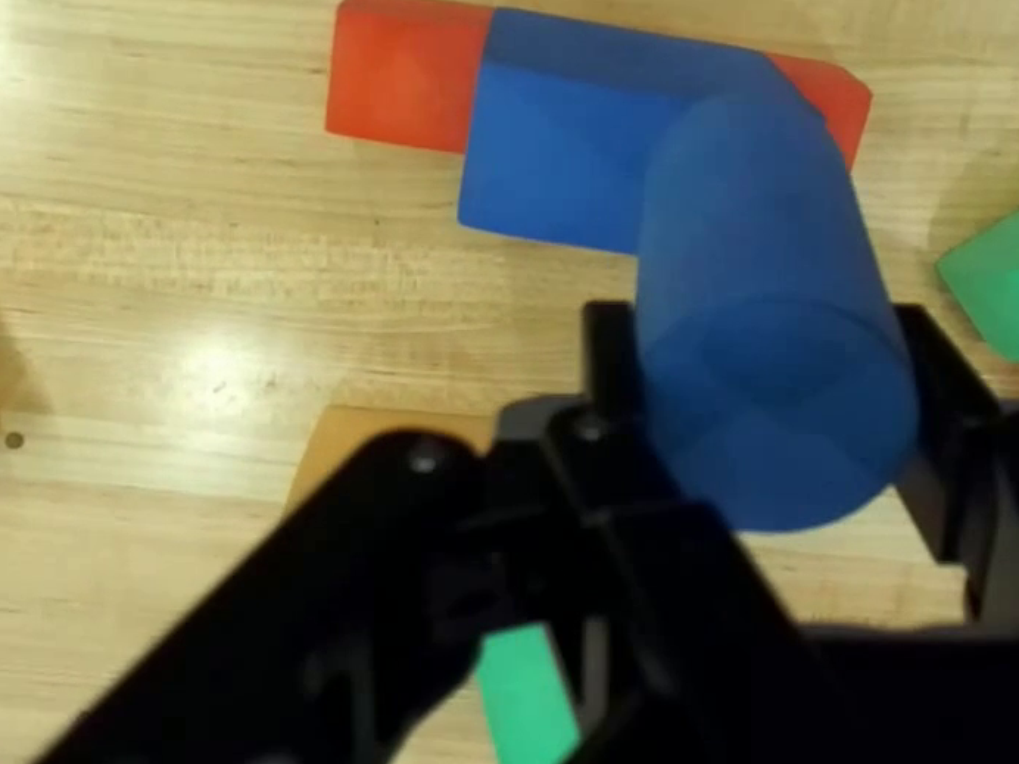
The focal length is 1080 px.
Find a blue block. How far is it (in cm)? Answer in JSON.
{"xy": [775, 355], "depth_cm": 14.0}
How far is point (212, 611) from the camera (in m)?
0.093
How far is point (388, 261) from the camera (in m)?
0.356
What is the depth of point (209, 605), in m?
0.093
